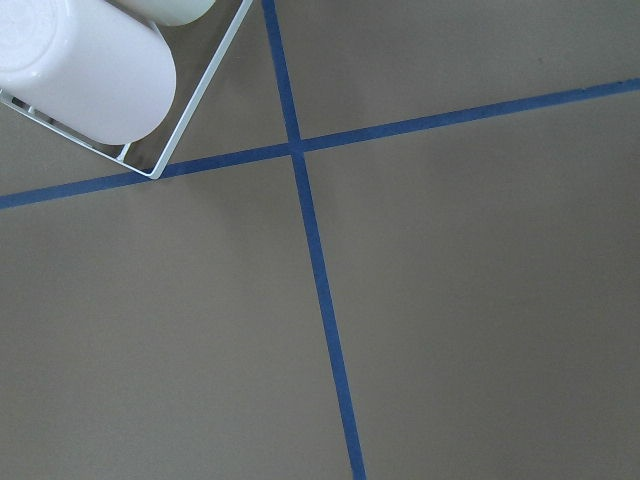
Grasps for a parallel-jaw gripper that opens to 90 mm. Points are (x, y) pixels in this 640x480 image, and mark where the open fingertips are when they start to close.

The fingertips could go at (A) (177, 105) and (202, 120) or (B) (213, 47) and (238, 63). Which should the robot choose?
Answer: A

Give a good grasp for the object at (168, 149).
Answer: [[174, 106], [203, 121]]

